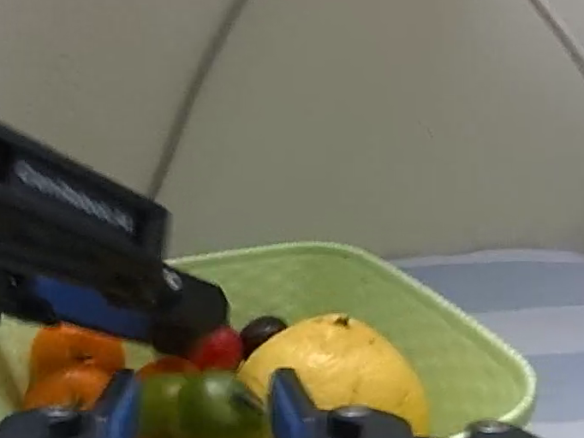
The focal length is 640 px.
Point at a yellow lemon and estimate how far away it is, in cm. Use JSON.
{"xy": [342, 358], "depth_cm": 18.6}
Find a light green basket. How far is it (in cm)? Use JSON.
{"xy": [475, 377], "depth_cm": 19.8}
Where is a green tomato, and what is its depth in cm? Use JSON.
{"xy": [218, 427], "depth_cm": 17.2}
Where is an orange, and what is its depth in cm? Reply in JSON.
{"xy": [62, 346], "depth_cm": 25.0}
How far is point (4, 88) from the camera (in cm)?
42.8
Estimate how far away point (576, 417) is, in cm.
22.5
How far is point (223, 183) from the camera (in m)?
0.434
